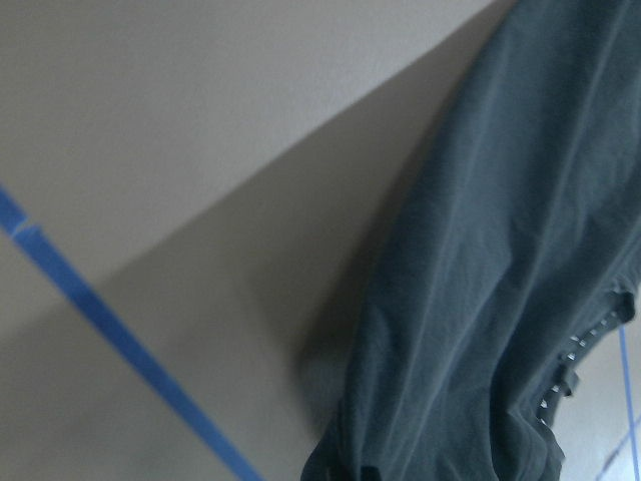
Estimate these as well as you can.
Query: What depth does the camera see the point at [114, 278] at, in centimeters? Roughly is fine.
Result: 18
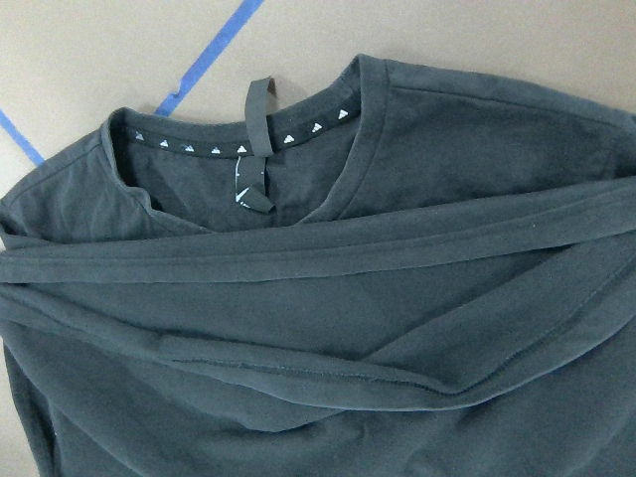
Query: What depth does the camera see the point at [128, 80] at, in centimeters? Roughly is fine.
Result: 33
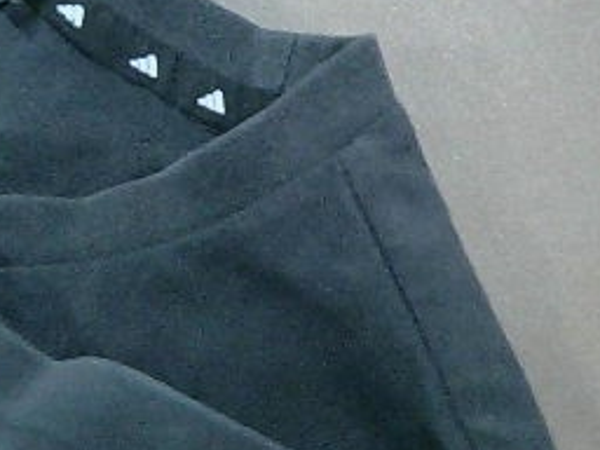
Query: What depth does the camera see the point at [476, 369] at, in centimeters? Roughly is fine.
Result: 19
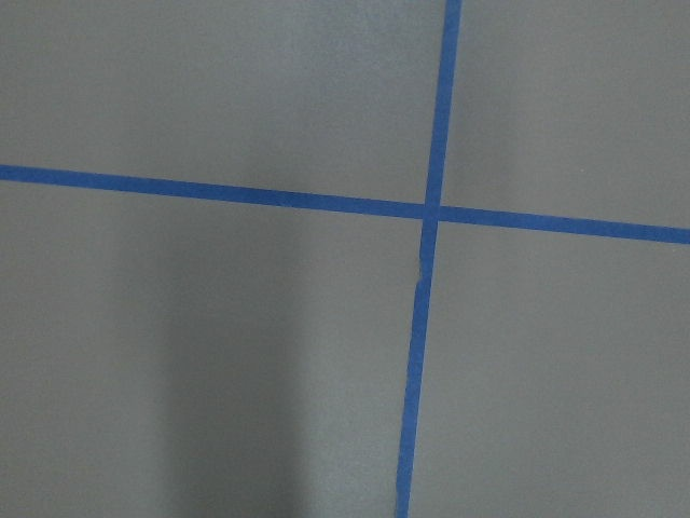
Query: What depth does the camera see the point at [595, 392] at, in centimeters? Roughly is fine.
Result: 33
